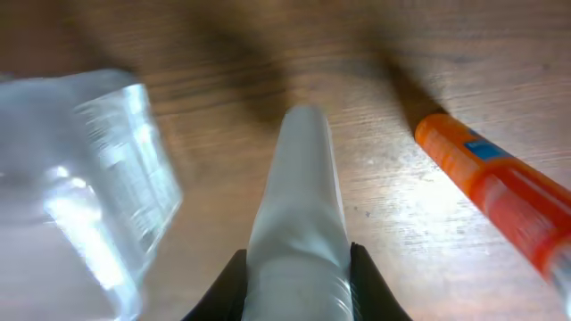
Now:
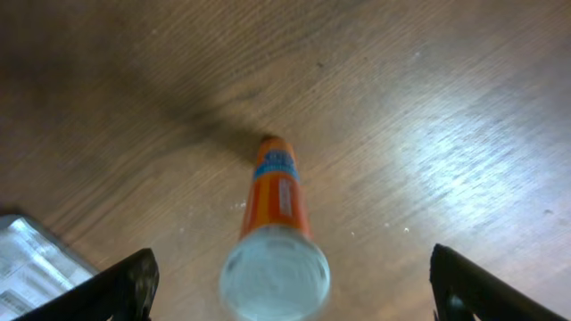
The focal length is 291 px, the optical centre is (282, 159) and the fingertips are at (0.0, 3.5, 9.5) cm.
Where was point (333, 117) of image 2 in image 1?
[514, 122]
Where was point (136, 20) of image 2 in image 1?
out of view
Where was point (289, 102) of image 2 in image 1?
[488, 87]
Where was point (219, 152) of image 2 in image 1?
[389, 99]
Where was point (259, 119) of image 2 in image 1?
[449, 88]
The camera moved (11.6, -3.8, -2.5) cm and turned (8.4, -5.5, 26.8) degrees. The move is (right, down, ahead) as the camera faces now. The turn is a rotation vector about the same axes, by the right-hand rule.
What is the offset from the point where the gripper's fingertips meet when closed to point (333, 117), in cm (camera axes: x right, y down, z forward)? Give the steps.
In image 1: (514, 122)
Lens distortion: small
With the camera's turn undone = (514, 122) rotated by (-8.4, 5.5, -26.8) degrees = (518, 51)
Shift in x = 518 - 333 = 185 px
Pixels from centre = 518 - 282 = 236 px
Depth = (focal length · move right - pixels from centre · move ahead) / shift = (291 · 11.6 - 236 · (-2.5)) / 185 = (3375.6 - (-590)) / 185 = 3965.6 / 185 = 21.4 cm
Right of the camera = (x - centre x) · depth / focal length = (333 - 282) · 21.4 / 291 = 3.8 cm
Down from the camera = (y - centre y) · depth / focal length = (117 - 159) · 21.4 / 291 = -3.1 cm
From the fingertips = (right, down, depth) - fingertips = (3.8, -3.1, 21.4) - (0.0, 3.5, 9.5) = (3.8, -6.6, 11.9) cm
Between the fingers? no
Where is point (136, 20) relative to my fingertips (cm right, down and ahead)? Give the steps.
In image 1: out of view, so can't triangulate
Depth ≈ 18.7 cm
Right of the camera ≈ -9.6 cm
Down from the camera ≈ -9.0 cm
From the fingertips = (right, down, depth) - fingertips = (-9.6, -9.0, 18.7) - (0.0, 3.5, 9.5) = (-9.6, -12.5, 9.2) cm
Between the fingers? no
